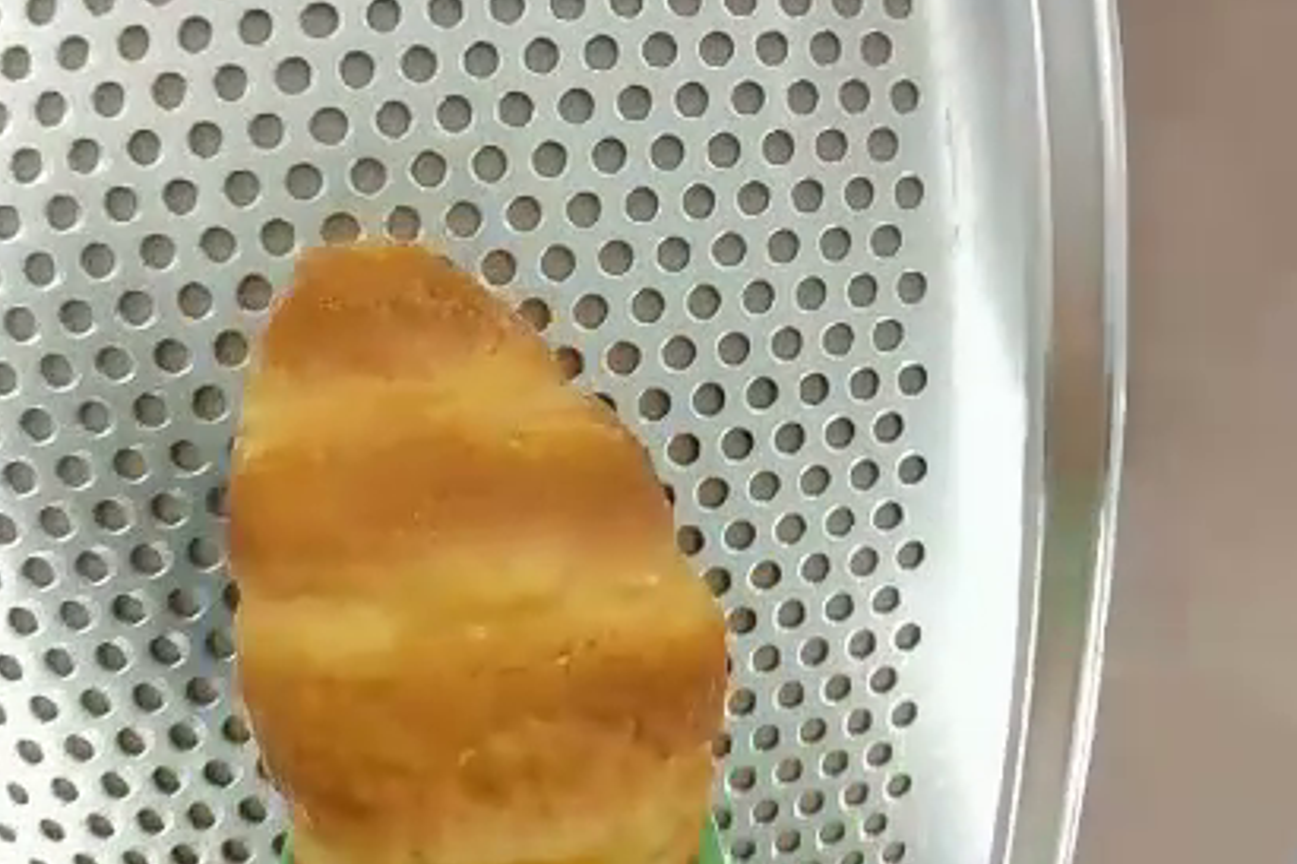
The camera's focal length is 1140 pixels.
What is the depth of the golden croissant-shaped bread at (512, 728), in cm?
11.2
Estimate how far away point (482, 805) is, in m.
0.103
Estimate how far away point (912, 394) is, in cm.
16.2
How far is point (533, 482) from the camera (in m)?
0.106
